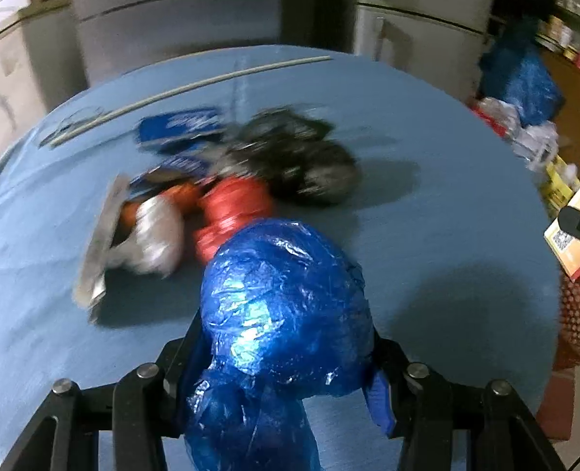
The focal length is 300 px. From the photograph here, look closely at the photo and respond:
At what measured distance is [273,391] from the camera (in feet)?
0.266

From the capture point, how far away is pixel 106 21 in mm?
568

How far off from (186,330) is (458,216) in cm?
27.0

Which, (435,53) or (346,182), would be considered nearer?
(346,182)

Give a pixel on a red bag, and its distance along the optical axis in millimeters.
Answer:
(231, 210), 211 millimeters

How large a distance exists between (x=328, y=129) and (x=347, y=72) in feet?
1.235

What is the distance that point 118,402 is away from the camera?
59mm

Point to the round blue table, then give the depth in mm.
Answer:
(449,219), 268 mm

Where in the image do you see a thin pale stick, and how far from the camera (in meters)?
[192,89], 0.469 meters

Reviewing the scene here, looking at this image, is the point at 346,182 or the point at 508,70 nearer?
the point at 346,182

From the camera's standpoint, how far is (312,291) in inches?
3.50

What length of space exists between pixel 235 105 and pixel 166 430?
435 mm

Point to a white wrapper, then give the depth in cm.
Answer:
[153,234], 20.5 cm

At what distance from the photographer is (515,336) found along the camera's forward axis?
0.187 meters

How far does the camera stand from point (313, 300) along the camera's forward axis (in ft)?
0.287

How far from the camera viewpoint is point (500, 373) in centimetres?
17.0

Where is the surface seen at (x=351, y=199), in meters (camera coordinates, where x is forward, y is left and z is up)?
(0.284, -0.059, 0.035)

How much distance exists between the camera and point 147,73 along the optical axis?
1.827ft

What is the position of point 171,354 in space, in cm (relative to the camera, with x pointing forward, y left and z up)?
(8.6, 3.8, -3.9)

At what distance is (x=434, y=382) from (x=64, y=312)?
264 mm

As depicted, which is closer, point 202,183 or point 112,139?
point 202,183

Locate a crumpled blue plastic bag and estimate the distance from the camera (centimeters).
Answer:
(279, 292), 8.9 centimeters

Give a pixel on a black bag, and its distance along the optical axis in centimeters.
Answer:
(299,156), 25.1 centimeters
